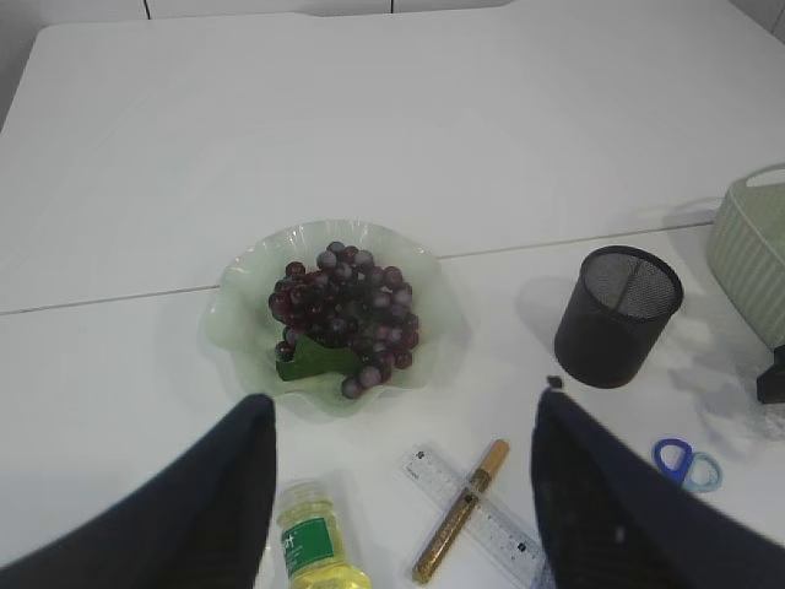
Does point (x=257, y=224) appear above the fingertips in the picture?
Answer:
yes
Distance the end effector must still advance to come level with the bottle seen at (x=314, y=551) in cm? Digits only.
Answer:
20.6
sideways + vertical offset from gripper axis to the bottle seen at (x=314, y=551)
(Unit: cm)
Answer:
left: 5.6, then down: 24.0
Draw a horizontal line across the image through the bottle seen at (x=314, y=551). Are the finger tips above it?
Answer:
yes
